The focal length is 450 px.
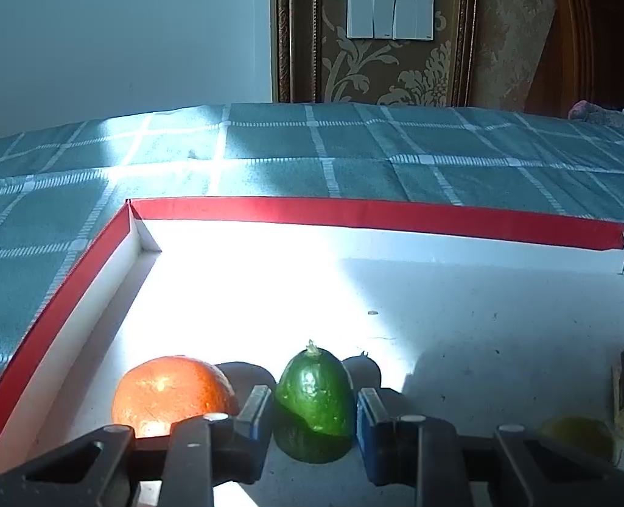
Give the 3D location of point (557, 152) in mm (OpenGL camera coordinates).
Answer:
(265, 114, -434)

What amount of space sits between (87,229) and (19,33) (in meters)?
0.534

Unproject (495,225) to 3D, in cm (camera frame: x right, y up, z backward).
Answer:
(10.3, 1.7, -24.0)

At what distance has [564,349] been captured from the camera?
196mm

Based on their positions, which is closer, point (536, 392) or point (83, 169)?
point (536, 392)

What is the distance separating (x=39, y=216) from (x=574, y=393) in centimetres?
36.9

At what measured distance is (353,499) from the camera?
0.140 m

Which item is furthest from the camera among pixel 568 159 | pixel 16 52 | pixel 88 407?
pixel 16 52

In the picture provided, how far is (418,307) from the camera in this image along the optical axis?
22.1 cm

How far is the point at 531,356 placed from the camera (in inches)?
7.61

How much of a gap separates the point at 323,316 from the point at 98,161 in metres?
0.292

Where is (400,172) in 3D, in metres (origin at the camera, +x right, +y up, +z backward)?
(0.071, 0.066, -0.360)

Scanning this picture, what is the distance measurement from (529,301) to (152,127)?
39.9 centimetres

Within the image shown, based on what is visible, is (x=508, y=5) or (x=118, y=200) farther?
(x=508, y=5)

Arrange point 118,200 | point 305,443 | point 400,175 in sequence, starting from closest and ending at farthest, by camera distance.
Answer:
point 305,443, point 118,200, point 400,175

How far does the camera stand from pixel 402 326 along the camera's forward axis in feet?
0.691

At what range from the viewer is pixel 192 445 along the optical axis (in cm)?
8.3

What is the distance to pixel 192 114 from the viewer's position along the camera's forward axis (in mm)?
479

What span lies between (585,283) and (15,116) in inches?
31.83

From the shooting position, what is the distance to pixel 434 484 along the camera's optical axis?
68 millimetres

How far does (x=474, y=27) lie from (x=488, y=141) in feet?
1.579

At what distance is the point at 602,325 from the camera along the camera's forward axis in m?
0.208
